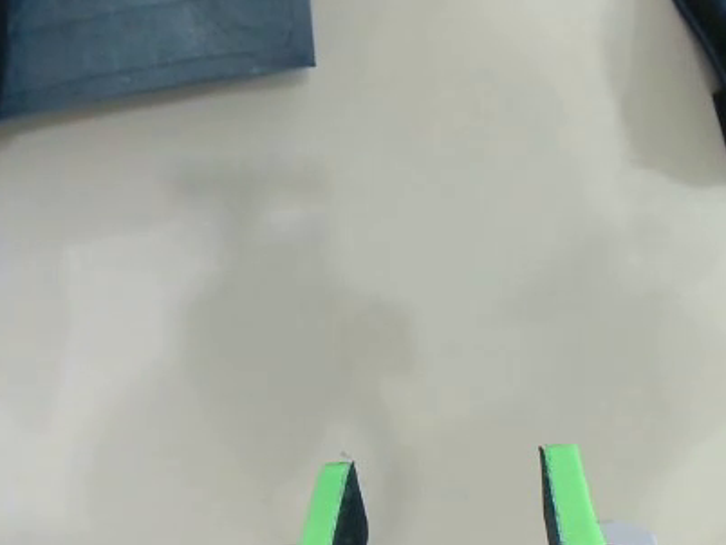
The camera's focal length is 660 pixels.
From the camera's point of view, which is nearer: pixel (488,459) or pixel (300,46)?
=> pixel (300,46)
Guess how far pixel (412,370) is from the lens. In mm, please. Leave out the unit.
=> 392
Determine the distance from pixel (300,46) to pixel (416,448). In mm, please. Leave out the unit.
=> 244
